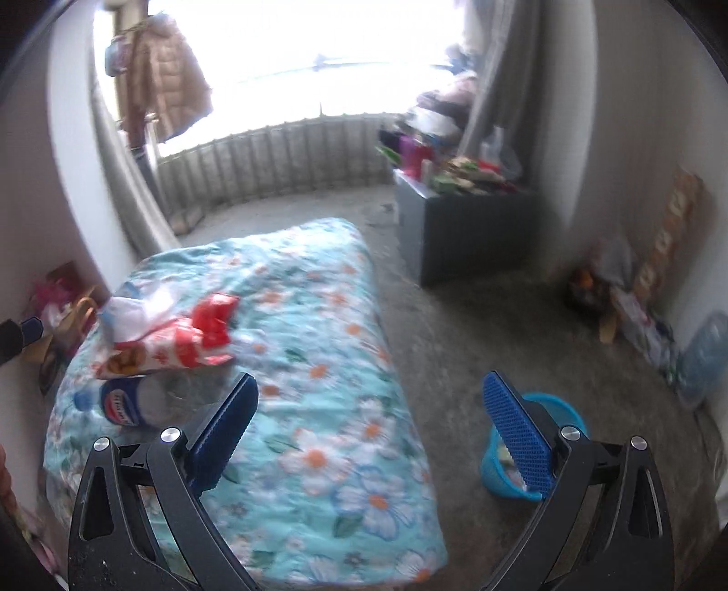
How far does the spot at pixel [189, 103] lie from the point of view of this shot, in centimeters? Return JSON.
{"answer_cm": 118.7}
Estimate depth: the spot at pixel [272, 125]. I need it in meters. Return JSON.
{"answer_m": 1.729}
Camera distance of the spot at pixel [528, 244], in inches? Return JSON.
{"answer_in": 45.7}
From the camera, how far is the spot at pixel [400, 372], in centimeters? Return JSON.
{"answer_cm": 87.4}
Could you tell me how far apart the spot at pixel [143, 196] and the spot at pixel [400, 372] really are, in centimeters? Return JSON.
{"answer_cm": 154.7}
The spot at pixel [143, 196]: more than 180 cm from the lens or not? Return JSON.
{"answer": false}
